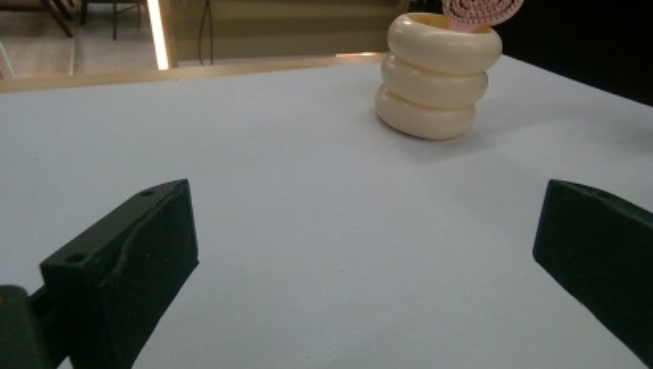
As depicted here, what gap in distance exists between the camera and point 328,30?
161.8 cm

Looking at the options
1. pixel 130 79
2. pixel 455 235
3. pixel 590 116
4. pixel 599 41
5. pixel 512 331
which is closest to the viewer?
pixel 512 331

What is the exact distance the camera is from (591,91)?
52.6cm

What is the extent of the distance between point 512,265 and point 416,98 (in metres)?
0.167

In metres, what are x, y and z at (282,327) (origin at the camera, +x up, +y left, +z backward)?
(-0.069, 0.021, -0.165)

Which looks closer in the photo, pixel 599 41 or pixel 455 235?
pixel 455 235

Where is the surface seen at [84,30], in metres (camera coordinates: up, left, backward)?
(1.244, 1.956, -2.775)

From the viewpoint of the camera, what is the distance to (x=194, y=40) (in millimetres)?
1426

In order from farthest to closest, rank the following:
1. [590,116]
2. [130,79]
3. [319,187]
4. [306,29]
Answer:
[306,29], [590,116], [130,79], [319,187]

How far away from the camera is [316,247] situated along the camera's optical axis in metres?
0.208

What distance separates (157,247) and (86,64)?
2.747 meters

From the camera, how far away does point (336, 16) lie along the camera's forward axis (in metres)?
1.593

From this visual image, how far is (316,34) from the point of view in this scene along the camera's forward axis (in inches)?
62.97

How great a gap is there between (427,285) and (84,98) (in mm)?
350

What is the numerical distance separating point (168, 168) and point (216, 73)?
245mm

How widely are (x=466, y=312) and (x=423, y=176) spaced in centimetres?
12.7

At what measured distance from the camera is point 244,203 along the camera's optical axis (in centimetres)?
23.4

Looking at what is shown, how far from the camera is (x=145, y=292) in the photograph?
2.71 inches

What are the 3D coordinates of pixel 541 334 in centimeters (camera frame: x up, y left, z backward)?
(-7.8, -11.1, -17.6)

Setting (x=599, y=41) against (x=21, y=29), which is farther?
(x=21, y=29)

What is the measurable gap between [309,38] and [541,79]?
1246mm

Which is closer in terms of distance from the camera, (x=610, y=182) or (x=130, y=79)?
(x=610, y=182)

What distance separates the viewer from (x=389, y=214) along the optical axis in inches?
9.50
